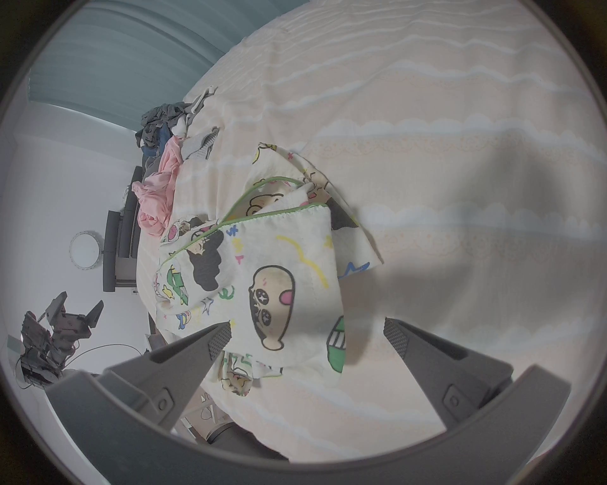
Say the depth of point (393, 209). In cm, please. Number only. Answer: 10.6
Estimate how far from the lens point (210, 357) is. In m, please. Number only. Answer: 0.067
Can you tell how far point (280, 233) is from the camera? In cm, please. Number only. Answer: 10.0
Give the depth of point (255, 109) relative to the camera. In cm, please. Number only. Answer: 20.5
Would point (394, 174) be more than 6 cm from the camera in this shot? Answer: yes
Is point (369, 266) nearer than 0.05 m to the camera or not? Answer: no
